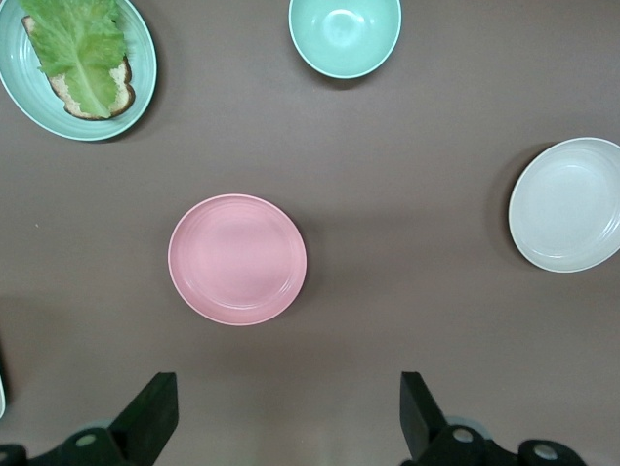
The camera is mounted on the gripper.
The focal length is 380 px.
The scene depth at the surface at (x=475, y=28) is 499 mm.
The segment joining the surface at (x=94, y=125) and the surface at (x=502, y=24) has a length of 560 mm.
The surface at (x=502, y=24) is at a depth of 499 mm.
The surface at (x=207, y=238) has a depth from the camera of 556 mm.
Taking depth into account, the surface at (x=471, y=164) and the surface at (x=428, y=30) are 190 mm apart.
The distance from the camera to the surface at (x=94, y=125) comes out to 508 mm.
